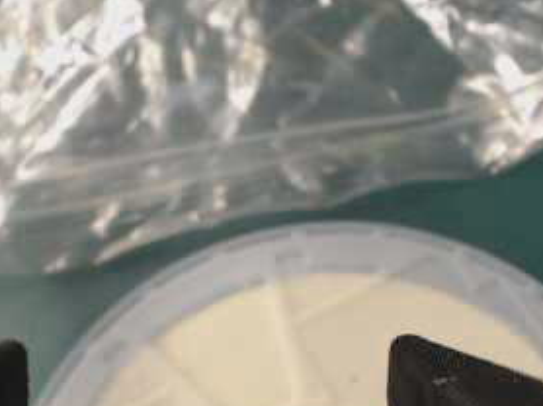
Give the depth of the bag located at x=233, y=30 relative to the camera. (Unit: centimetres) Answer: about 41.1 centimetres
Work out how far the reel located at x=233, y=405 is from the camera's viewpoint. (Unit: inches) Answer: about 13.2 inches
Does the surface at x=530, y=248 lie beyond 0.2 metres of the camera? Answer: yes
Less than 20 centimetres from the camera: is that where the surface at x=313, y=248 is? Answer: no
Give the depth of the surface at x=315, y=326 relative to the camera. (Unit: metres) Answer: about 0.345 metres
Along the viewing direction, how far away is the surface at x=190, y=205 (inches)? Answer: about 15.0 inches
